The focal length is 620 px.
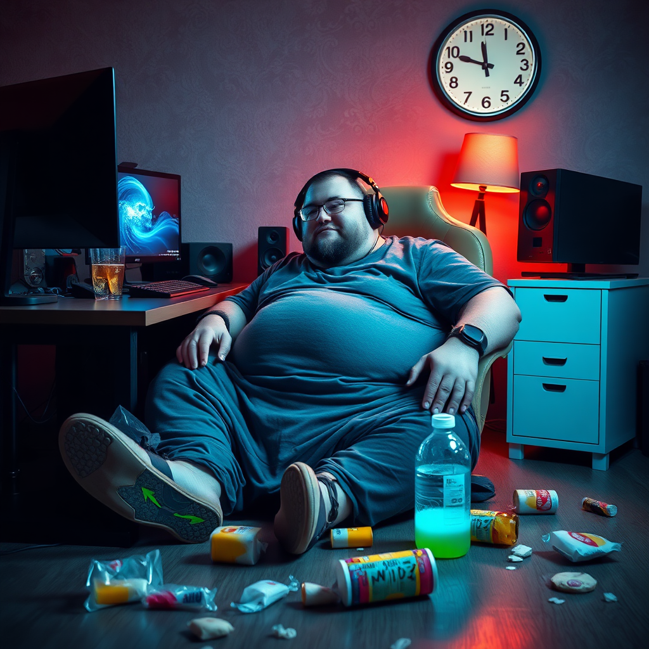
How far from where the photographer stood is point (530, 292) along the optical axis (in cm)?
215

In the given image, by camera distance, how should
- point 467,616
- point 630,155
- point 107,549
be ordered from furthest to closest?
point 630,155 → point 107,549 → point 467,616

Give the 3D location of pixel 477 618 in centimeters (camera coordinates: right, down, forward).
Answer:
(26, 50, 105)

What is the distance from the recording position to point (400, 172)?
2.63 metres

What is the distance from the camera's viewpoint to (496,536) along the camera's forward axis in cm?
134

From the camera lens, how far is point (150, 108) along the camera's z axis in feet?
9.07

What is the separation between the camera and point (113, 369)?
1.39 m

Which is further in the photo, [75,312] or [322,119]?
[322,119]

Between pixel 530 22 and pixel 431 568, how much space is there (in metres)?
2.25

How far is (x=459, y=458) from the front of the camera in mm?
1308

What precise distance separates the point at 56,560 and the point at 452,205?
6.49 ft

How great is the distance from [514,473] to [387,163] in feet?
4.49

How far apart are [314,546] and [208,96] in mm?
2080

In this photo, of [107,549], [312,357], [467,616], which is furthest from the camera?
[312,357]

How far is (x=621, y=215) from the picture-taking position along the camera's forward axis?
7.64 feet

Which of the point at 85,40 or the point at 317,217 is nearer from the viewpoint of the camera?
the point at 317,217

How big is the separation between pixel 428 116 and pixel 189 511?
77.1 inches

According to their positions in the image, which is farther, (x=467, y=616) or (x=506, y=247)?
(x=506, y=247)

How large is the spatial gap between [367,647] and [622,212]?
76.7 inches

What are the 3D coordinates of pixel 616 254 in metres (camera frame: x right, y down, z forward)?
(1.09, -0.26, 2.34)

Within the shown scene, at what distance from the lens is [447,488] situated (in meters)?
1.22

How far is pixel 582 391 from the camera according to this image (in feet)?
6.82

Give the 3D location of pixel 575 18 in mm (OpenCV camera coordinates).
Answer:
(991, -1209, 2465)
